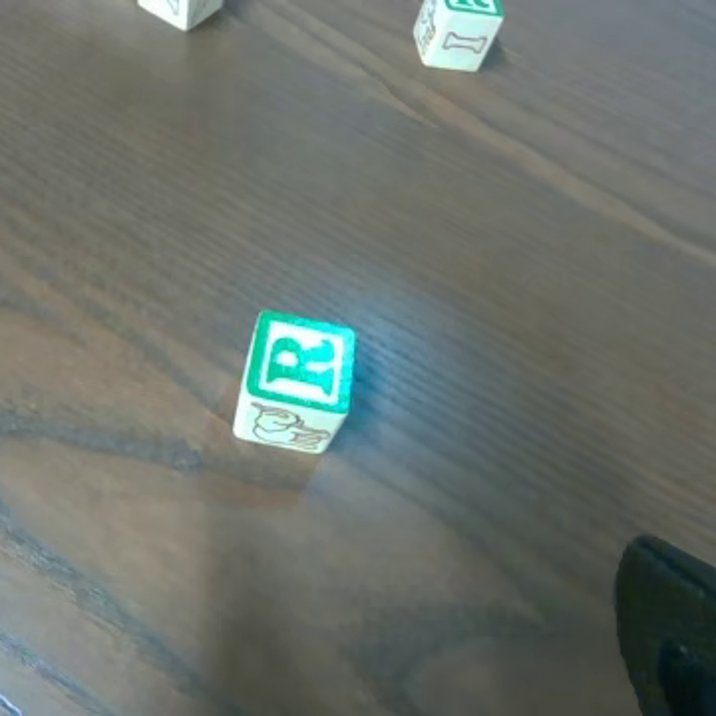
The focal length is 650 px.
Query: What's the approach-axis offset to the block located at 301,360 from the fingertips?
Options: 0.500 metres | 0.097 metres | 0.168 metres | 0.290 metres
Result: 0.097 metres
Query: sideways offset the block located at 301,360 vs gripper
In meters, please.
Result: Right 0.002 metres
